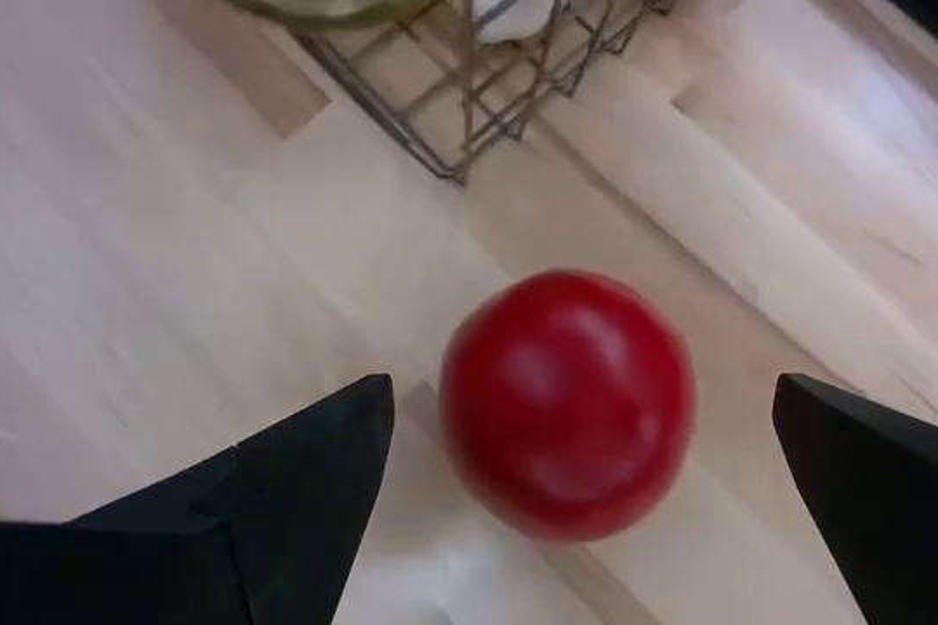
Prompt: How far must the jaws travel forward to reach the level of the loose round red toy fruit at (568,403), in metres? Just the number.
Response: 0.017

